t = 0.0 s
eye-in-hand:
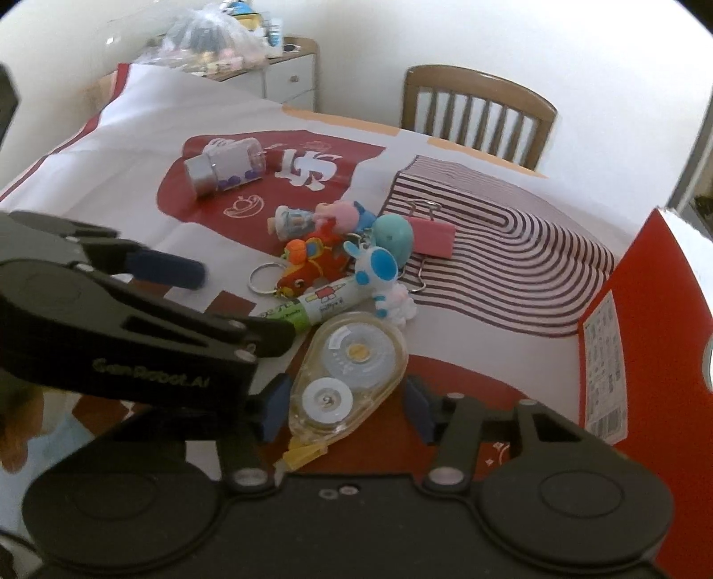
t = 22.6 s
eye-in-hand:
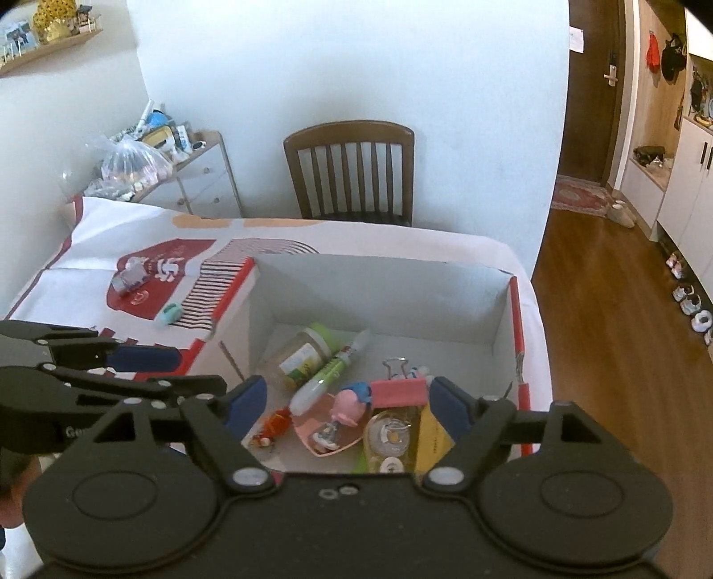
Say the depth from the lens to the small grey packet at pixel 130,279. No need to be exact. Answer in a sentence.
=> The small grey packet at pixel 130,279 sits about 50cm away.
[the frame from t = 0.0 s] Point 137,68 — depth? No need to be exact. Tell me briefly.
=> Roughly 44cm.
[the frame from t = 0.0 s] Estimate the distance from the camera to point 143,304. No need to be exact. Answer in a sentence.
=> The depth is 9cm.
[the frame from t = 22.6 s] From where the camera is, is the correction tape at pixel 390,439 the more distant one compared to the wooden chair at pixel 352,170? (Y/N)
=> N
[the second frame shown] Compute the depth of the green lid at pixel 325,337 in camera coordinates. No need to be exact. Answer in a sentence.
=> The camera is 34cm from the green lid at pixel 325,337.
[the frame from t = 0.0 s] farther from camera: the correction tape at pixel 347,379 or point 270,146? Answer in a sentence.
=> Point 270,146 is deeper.
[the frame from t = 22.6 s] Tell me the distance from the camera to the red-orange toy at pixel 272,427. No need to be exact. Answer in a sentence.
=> That's 29cm.
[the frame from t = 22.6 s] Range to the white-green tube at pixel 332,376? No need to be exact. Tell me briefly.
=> Somewhere near 31cm.
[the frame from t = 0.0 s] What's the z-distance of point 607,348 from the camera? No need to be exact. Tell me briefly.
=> 15cm.
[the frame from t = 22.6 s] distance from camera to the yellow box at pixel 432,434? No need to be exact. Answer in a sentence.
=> That's 26cm.
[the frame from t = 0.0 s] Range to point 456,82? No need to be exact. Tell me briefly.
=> About 74cm.
